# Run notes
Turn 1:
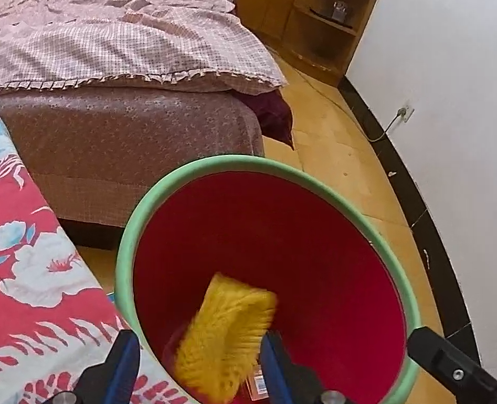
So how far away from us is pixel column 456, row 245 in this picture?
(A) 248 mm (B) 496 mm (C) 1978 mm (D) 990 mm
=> D
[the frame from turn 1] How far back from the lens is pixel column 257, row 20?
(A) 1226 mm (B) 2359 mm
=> B
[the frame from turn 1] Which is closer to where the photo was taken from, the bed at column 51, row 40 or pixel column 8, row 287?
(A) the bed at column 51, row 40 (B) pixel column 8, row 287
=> B
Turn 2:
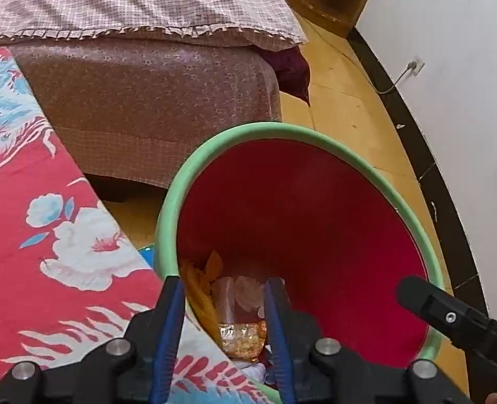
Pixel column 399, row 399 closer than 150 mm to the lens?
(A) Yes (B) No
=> A
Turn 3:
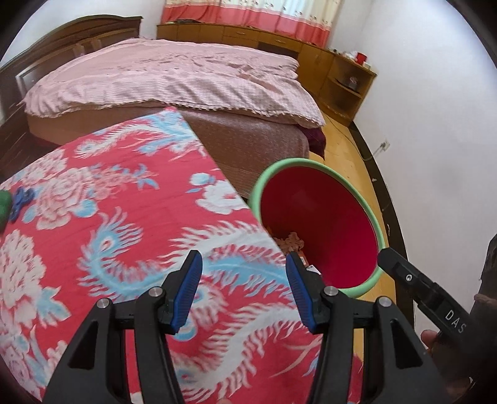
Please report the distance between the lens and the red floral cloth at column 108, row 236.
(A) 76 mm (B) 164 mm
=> B
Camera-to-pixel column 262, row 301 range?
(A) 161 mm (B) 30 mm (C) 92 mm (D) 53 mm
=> A
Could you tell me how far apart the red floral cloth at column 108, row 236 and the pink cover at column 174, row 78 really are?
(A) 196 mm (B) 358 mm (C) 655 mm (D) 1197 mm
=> C
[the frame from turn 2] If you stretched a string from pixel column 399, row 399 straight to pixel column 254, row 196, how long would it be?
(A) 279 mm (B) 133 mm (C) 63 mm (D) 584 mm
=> A
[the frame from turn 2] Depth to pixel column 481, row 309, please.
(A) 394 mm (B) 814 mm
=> B
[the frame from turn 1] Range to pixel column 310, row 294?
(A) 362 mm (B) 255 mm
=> A
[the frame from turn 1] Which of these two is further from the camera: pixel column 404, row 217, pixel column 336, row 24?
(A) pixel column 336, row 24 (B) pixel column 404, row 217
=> A
